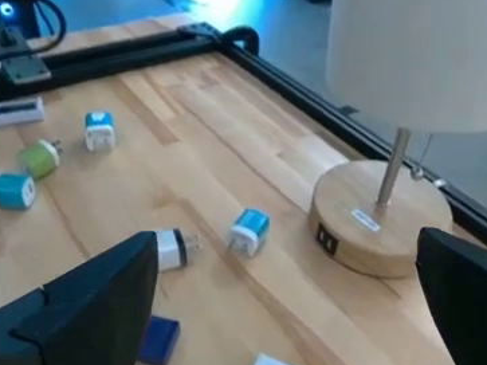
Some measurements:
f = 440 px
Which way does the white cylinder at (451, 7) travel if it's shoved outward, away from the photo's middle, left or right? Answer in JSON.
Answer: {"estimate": "right"}
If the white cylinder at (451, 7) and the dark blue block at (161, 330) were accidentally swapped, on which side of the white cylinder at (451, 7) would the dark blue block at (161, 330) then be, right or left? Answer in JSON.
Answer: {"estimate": "right"}
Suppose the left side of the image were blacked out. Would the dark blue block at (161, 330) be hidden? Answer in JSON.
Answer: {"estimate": "yes"}
